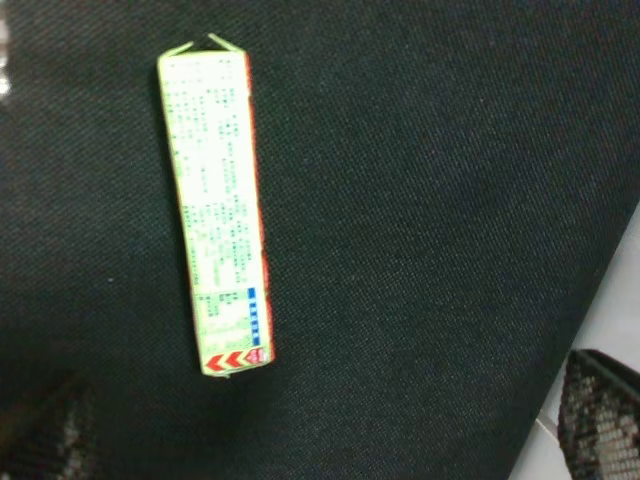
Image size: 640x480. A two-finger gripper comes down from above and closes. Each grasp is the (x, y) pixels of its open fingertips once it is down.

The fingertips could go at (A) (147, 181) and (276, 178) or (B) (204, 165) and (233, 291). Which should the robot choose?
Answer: A

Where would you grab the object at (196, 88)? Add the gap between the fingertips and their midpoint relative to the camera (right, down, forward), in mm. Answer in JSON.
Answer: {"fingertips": [[152, 234], [282, 216]], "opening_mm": 52, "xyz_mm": [-39, -8, 240]}

